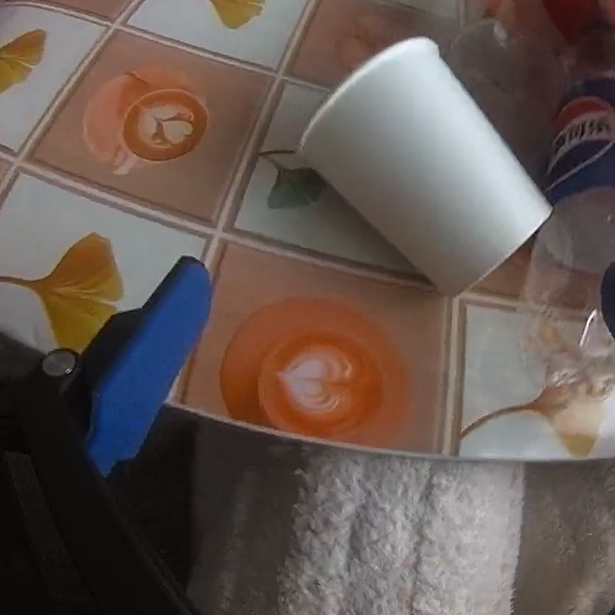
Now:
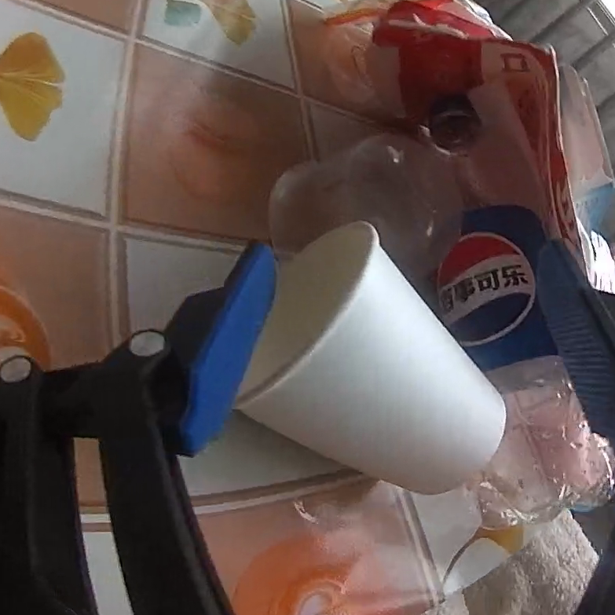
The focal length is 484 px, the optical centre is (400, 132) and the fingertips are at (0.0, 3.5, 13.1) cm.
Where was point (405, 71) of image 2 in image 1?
out of view
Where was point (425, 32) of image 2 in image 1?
out of view
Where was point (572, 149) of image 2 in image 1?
out of view
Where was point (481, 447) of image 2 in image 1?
[509, 235]
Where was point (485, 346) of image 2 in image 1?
[564, 181]
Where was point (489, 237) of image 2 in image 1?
[587, 100]
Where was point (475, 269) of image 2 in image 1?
[570, 124]
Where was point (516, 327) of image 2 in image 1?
[592, 162]
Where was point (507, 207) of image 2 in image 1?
[608, 79]
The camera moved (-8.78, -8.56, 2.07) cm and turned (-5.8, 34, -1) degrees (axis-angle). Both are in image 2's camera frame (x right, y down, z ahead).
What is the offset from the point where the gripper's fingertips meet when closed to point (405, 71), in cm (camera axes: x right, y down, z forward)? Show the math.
In image 1: out of view, so can't triangulate
Depth by eye ≈ 24.8 cm
Right of the camera = (x − centre x) × depth ÷ focal length = (405 − 400) × 24.8 ÷ 484 = 0.3 cm
Down from the camera = (y − centre y) × depth ÷ focal length = (71 − 132) × 24.8 ÷ 484 = -3.1 cm
From the fingertips = (right, down, depth) − fingertips = (0.3, -3.1, 24.8) − (0.0, 3.5, 13.1) = (0.3, -6.6, 11.7) cm
Between the fingers? no
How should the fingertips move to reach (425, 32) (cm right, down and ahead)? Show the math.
In image 1: out of view, so can't triangulate
Depth by eye ≈ 23.1 cm
Right of the camera = (x − centre x) × depth ÷ focal length = (425 − 400) × 23.1 ÷ 484 = 1.2 cm
Down from the camera = (y − centre y) × depth ÷ focal length = (32 − 132) × 23.1 ÷ 484 = -4.8 cm
From the fingertips = (right, down, depth) − fingertips = (1.2, -4.8, 23.1) − (0.0, 3.5, 13.1) = (1.2, -8.3, 10.0) cm
Between the fingers? no
